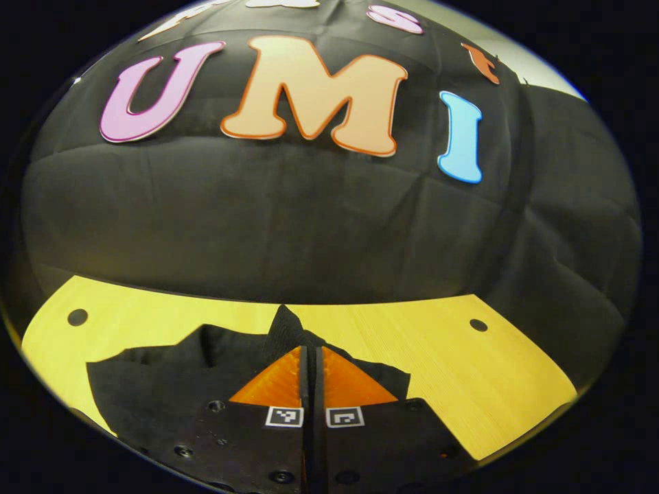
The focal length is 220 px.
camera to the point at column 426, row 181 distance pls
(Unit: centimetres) Around 43.4 centimetres
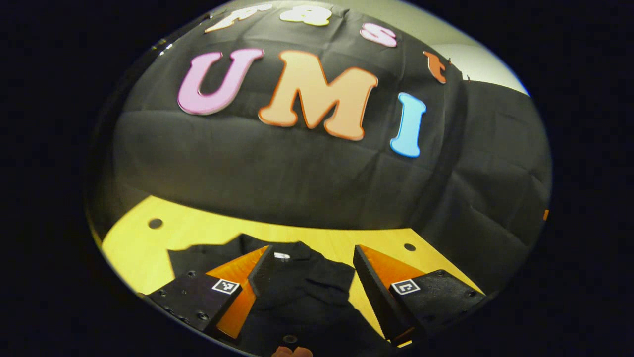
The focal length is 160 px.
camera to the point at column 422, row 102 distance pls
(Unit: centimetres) Around 51.2 centimetres
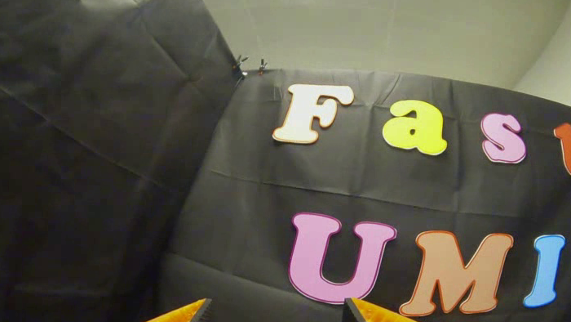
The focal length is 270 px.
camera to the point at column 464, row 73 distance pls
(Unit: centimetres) Around 96.9 centimetres
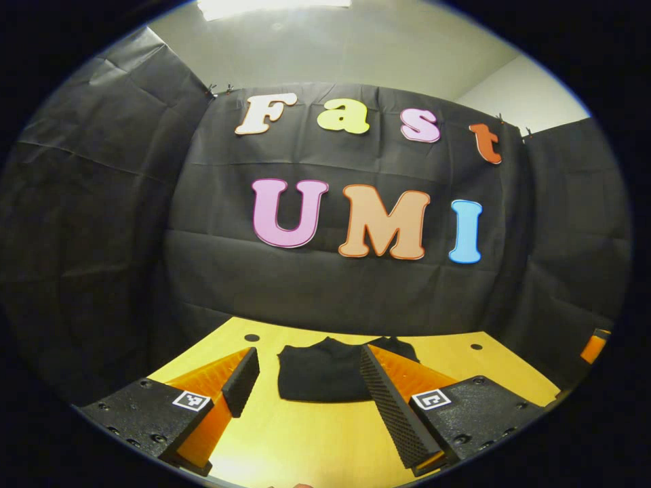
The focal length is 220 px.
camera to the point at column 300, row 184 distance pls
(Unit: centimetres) Around 79.9 centimetres
